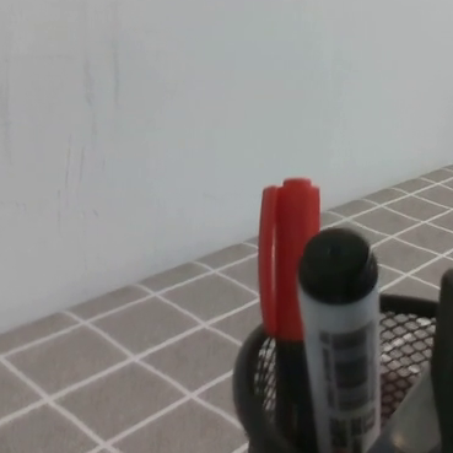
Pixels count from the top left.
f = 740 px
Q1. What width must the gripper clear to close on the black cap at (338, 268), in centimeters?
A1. about 1.4 cm

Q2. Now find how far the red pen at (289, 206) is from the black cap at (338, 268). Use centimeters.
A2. about 4.8 cm

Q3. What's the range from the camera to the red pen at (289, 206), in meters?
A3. about 0.182 m

